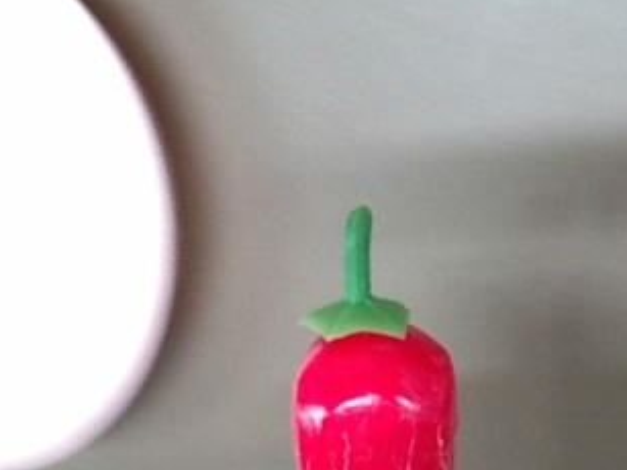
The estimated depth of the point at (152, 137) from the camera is 255 mm.
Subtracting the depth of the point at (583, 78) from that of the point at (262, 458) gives 65 mm.
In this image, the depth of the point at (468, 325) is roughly 254 mm.
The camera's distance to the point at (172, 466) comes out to 306 mm.
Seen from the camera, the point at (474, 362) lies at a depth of 256 mm.
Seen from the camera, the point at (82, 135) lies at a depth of 276 mm.
